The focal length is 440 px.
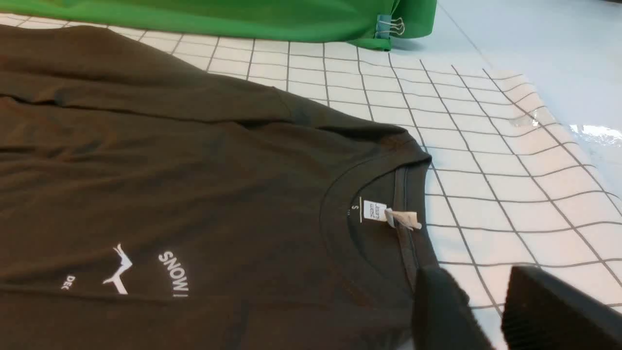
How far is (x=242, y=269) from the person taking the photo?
0.948 ft

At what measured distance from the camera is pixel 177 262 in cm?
28.7

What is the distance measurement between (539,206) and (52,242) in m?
0.38

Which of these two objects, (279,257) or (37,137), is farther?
(37,137)

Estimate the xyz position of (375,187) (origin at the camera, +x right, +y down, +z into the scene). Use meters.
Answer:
(0.048, 0.004, 0.379)

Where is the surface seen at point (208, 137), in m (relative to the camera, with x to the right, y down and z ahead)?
(-0.102, -0.042, 0.405)

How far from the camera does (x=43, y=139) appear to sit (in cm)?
37.1

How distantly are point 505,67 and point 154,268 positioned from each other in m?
0.57

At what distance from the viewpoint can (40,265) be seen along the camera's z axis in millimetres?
270

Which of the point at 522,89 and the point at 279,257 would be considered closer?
the point at 279,257

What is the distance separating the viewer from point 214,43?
1.899 ft

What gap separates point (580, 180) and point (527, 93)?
0.19m

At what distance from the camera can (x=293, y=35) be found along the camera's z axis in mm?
609

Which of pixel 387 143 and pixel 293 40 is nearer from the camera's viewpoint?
pixel 387 143

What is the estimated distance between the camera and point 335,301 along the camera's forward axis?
27.6 centimetres

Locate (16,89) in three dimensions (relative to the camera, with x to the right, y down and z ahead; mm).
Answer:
(-290, -90, 423)

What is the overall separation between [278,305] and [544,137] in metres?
0.35

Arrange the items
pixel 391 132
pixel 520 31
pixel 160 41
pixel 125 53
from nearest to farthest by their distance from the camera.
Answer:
pixel 391 132, pixel 125 53, pixel 160 41, pixel 520 31

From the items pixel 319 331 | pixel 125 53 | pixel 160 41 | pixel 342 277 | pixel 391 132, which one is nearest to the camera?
pixel 319 331

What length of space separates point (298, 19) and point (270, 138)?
0.26 m

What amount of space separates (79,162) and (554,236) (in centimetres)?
38.4

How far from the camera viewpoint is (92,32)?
0.50 m

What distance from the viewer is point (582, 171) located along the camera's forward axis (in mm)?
407
